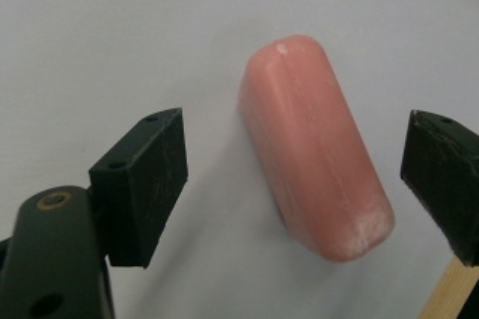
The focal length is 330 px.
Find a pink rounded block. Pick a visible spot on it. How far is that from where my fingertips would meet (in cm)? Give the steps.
Where the fingertips would meet: at (288, 124), depth ≈ 10.8 cm
Pink rounded block: at (329, 191), depth ≈ 10.7 cm
Ahead = object depth - fingertip depth = 10.7 - 10.8 = -0.1 cm
Right of the fingertips ≈ 1.3 cm
Down from the fingertips ≈ 2.2 cm
Straight-line distance = √(ahead² + right² + down²) = √((-0.1)² + 1.3² + 2.2²) = 2.6 cm
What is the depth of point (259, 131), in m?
0.127
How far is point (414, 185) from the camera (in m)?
0.101
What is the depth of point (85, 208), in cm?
6.7
